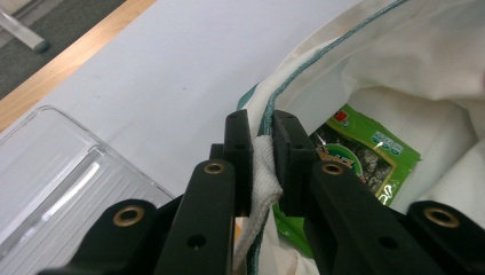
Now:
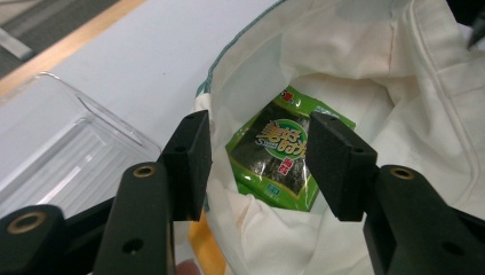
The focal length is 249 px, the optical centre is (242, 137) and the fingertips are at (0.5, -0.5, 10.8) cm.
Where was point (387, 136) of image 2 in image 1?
[461, 174]
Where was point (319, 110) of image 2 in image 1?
[379, 137]
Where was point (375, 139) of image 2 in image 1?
[445, 176]
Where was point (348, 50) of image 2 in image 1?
[431, 63]
